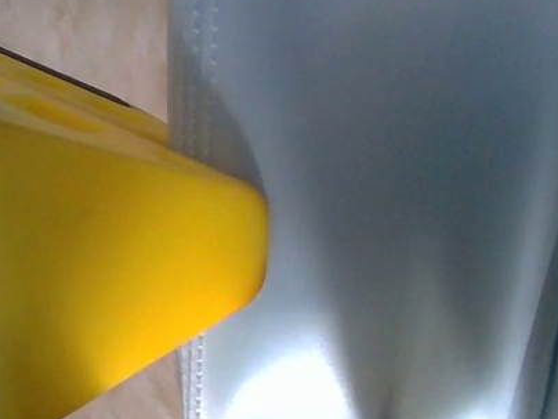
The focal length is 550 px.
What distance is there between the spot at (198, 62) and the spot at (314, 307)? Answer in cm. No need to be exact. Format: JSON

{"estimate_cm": 4}

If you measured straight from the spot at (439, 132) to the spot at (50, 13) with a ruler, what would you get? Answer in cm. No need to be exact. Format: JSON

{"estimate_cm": 26}

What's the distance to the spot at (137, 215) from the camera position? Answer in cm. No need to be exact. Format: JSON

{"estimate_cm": 6}

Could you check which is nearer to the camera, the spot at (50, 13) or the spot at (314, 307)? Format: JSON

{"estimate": "spot at (314, 307)"}

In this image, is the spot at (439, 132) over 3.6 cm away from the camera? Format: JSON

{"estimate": true}

